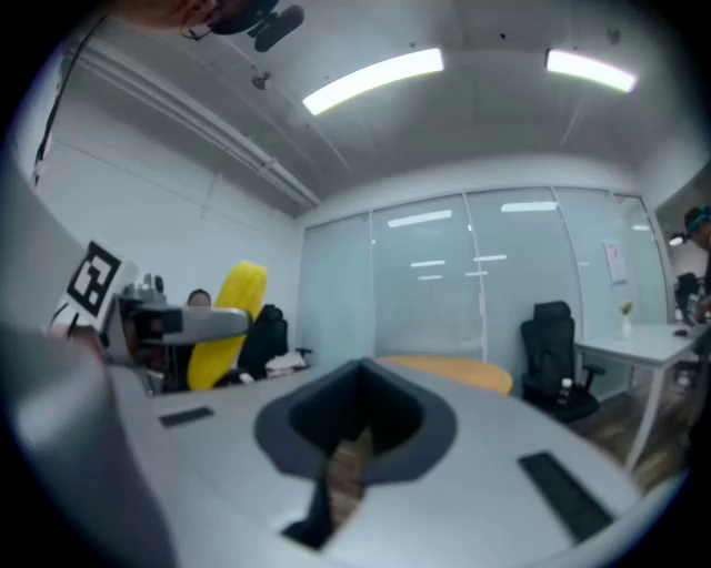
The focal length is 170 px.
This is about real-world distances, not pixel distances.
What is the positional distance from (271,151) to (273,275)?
1937mm

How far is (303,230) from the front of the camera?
244.2cm

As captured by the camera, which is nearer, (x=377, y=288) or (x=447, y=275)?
(x=447, y=275)

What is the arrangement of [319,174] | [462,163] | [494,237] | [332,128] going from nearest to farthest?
[494,237]
[462,163]
[332,128]
[319,174]

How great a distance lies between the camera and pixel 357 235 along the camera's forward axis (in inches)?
78.96

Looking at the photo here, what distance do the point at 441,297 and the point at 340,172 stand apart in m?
2.323

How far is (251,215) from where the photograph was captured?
194.5 centimetres

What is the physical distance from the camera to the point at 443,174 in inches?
65.11

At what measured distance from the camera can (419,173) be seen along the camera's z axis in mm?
1790

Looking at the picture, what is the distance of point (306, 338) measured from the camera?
6.781 ft

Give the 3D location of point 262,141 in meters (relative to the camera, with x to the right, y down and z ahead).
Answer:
(-1.426, -2.071, 1.855)

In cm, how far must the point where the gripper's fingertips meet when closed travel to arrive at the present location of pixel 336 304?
188.5

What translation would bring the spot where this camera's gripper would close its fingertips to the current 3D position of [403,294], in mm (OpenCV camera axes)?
(457, 88, 1531)

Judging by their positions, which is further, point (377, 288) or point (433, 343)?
point (377, 288)

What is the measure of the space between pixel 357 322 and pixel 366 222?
1191 mm

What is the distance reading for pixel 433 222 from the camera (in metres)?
1.625

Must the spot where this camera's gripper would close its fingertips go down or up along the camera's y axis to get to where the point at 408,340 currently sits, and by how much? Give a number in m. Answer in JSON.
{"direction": "down", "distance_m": 0.524}

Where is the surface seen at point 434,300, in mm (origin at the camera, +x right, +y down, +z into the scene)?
(720, 186, 1499)

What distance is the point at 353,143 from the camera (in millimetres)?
2145

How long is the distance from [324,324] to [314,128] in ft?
7.544

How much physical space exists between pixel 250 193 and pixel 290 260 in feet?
3.686

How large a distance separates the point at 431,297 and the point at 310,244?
1.743 metres

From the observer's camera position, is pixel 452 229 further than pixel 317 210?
No

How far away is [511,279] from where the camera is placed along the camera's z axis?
1208 millimetres

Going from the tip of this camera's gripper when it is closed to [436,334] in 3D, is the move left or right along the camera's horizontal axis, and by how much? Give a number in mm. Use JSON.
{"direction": "right", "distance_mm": 723}

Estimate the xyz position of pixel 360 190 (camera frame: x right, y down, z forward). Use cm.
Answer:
(2.3, -123.3, 212.0)

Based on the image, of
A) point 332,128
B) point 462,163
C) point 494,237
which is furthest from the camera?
point 332,128
